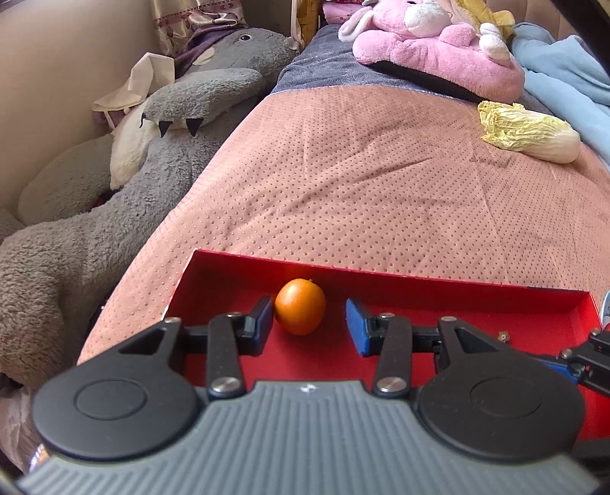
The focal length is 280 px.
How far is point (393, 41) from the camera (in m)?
0.413
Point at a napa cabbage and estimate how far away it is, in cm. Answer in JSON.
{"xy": [528, 131], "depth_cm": 31.4}
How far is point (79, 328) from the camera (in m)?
0.407
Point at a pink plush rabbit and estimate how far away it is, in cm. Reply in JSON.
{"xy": [431, 50], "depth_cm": 39.9}
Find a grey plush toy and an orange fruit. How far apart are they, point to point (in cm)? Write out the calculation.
Grey plush toy: pixel (114, 183), depth ≈ 63.6 cm
Orange fruit: pixel (300, 311), depth ≈ 15.2 cm
Difference across the image ≈ 56.0 cm
Depth difference = 63.6 − 15.2 = 48.4 cm
Total distance = √(difference across the image² + depth difference²) = √(56.0² + 48.4²) = 74.0 cm
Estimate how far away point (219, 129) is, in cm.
63.3
